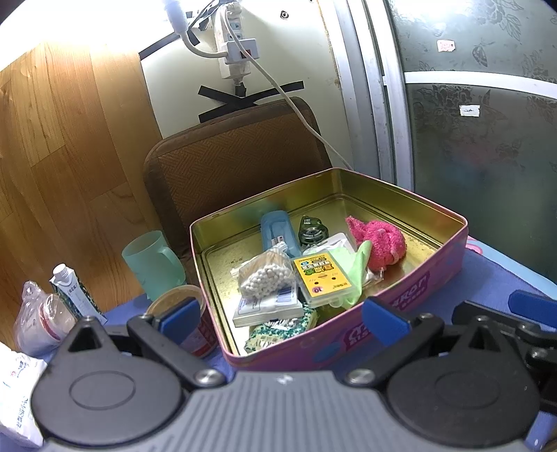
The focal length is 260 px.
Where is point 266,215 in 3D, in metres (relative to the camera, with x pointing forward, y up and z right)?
(0.458, 0.040, -0.033)

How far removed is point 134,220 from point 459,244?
51.4cm

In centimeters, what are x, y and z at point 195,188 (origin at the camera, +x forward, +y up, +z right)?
(43.5, 8.7, -15.9)

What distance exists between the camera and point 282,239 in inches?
14.41

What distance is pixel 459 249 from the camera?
0.821 feet

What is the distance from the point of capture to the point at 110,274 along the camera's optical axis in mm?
427

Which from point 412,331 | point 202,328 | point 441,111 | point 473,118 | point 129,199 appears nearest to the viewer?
point 412,331

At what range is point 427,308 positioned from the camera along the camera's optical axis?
246 millimetres

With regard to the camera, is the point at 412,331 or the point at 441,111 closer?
the point at 412,331

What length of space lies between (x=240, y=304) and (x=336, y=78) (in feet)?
1.748

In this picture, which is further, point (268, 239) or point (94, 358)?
point (268, 239)

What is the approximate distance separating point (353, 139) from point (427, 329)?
0.584m

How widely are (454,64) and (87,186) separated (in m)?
0.660

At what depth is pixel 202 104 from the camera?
1.350ft

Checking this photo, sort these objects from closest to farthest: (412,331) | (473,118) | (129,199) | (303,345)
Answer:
1. (412,331)
2. (303,345)
3. (473,118)
4. (129,199)

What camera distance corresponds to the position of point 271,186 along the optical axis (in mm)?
503

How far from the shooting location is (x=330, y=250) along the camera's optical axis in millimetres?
340

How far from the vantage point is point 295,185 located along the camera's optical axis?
0.478 meters

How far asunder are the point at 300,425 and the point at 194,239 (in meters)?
0.386

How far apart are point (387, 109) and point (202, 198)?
43.7cm

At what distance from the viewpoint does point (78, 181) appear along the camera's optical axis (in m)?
0.346

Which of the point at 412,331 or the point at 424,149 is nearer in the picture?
the point at 412,331

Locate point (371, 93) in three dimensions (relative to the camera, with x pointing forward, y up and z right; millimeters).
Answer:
(501, 332, 198)
